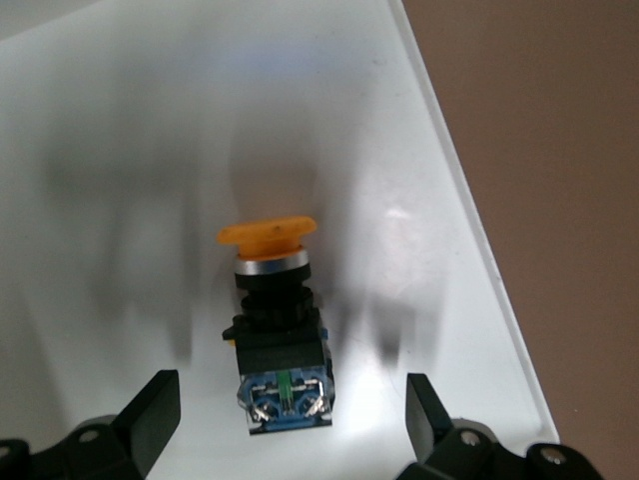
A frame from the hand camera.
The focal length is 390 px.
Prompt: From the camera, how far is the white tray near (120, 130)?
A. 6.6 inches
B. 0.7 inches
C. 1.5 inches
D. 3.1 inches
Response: A

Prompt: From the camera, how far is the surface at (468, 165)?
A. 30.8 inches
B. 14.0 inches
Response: B

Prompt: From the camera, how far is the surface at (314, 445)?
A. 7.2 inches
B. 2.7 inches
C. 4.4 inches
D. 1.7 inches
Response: A

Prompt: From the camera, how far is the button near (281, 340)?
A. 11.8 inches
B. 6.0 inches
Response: B

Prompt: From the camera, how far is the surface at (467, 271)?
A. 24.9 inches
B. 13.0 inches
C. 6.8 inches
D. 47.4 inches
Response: C

